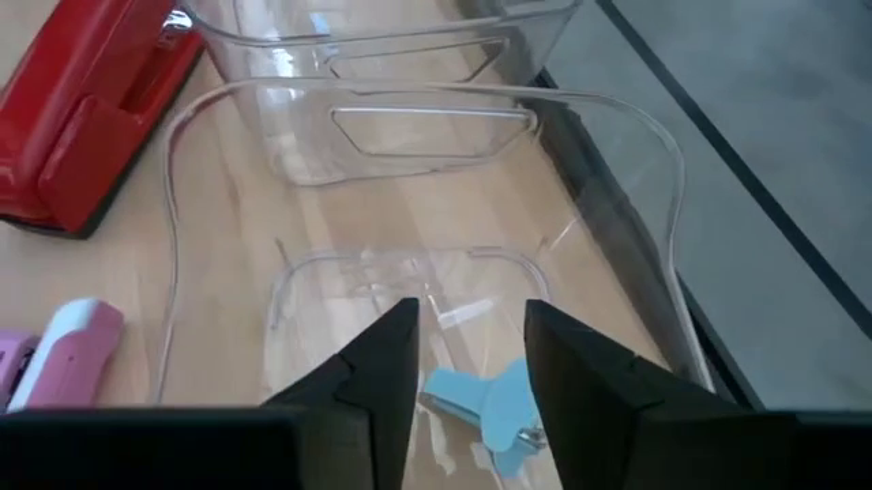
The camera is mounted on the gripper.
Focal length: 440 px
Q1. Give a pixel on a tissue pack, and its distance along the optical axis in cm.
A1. can't see any tissue pack

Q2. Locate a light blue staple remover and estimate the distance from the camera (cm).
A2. column 493, row 407, 16.6 centimetres

